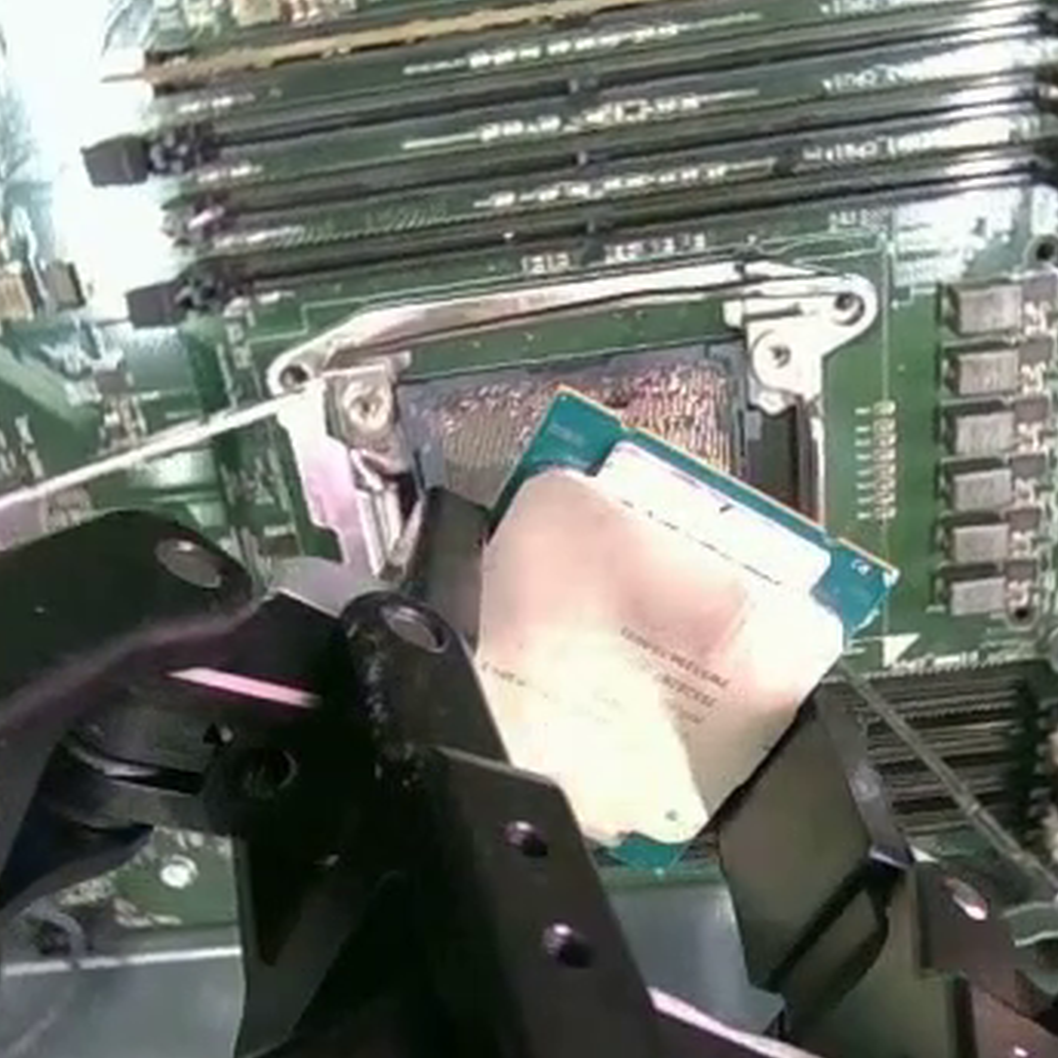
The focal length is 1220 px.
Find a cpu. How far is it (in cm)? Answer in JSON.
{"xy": [641, 678], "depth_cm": 14.9}
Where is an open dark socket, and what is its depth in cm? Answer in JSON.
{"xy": [687, 398], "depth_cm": 20.8}
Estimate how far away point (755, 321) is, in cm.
20.1
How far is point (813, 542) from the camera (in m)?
0.143
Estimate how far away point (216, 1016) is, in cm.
25.5
